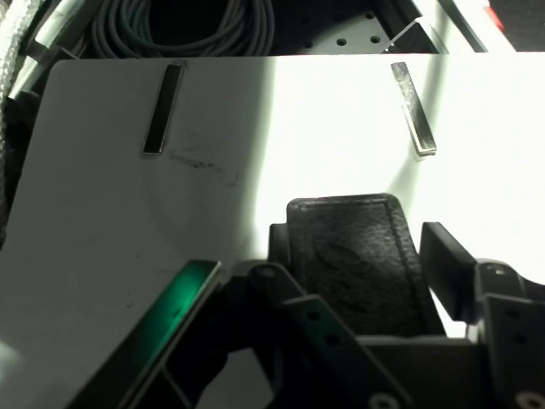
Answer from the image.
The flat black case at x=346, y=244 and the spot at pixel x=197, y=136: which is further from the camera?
The spot at pixel x=197, y=136.
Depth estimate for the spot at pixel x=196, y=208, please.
212 millimetres.
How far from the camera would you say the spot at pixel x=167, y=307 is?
104 millimetres.
